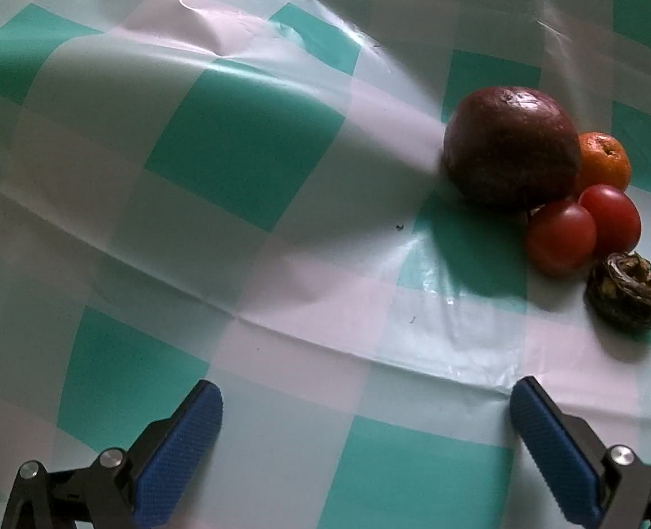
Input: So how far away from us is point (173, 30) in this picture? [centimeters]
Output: 11.2 centimeters
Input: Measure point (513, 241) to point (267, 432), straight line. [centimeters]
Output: 14.1 centimeters
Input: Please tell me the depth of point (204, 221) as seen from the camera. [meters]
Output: 0.126 meters
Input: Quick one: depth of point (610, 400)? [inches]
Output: 3.8 inches
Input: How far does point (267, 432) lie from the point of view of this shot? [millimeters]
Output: 111 millimeters
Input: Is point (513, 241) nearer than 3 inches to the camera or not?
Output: no
